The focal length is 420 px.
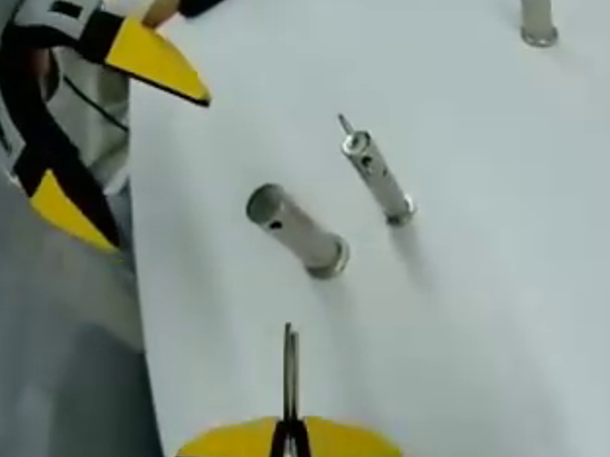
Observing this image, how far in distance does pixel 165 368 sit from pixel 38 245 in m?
0.148

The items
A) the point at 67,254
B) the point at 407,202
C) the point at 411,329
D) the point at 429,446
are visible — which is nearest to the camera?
the point at 429,446

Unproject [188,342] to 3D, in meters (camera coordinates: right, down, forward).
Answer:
(-0.073, 0.072, 0.247)

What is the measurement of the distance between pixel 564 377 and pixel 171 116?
368 millimetres

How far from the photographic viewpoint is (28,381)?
0.222m

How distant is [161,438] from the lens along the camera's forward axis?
0.737 ft

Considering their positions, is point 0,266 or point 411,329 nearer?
point 411,329

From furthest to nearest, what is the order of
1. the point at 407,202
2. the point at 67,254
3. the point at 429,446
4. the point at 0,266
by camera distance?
the point at 67,254 > the point at 0,266 > the point at 407,202 > the point at 429,446

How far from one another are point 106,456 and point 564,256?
29.9 cm

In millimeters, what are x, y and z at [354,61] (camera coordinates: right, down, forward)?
(37, -121, 282)

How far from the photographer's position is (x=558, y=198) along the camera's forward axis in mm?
178

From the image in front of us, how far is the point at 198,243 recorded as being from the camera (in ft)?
0.914

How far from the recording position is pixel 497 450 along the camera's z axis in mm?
145

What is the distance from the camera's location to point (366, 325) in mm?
199

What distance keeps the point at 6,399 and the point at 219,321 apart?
159mm

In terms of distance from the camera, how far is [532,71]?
8.30 inches

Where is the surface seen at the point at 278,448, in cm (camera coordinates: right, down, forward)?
(-0.5, 5.0, 8.5)

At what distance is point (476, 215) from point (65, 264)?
0.293 meters

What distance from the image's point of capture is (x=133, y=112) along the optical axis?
413mm

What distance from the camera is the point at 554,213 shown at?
176 millimetres

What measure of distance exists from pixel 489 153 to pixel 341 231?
93 millimetres

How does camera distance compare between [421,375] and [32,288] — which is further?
[32,288]
